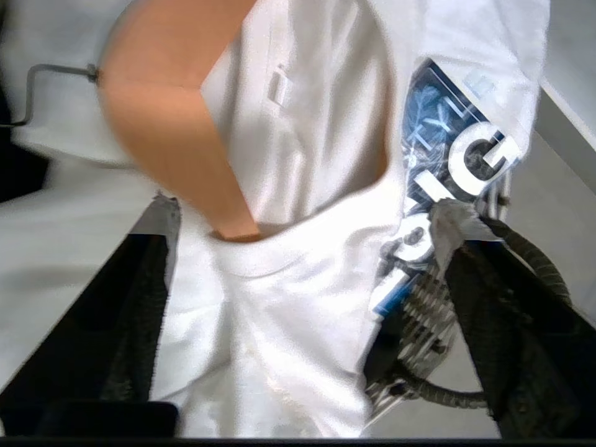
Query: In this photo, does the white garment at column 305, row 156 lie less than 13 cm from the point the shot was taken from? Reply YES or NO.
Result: NO
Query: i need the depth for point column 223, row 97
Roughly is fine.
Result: 18 cm
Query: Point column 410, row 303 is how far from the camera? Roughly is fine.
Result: 27 cm
